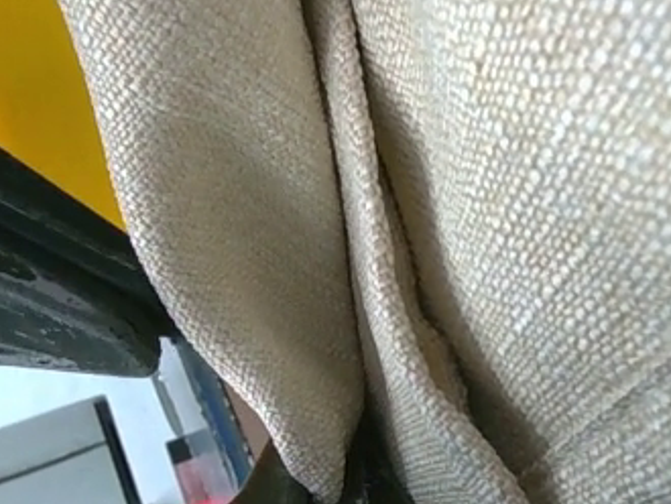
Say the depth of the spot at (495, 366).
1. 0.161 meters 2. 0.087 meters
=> 2
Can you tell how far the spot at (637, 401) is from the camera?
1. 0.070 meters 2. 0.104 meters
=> 1
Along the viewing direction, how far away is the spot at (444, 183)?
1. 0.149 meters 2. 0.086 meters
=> 2
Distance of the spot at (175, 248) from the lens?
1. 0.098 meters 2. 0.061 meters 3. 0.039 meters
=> 1
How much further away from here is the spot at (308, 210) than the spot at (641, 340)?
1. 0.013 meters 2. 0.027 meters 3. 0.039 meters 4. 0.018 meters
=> 3
